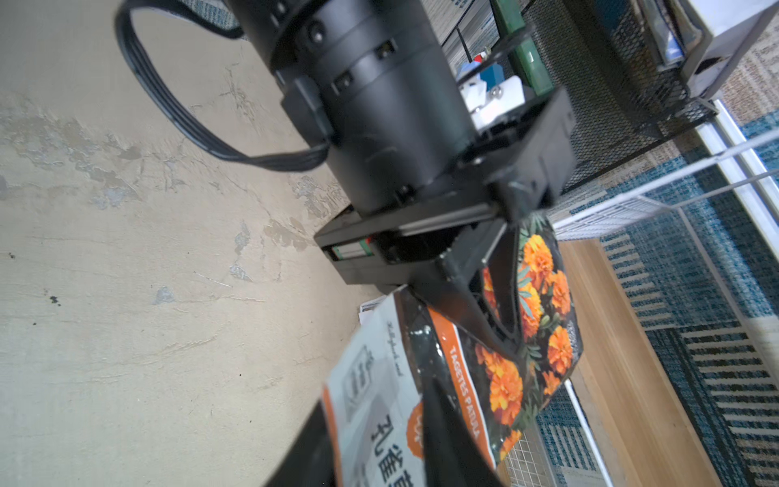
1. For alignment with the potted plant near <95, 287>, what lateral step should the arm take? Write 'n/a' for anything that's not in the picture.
n/a
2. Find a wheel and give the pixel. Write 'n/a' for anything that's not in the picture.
n/a
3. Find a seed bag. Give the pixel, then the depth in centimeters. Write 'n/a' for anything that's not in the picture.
<551, 294>, 15.7 centimetres
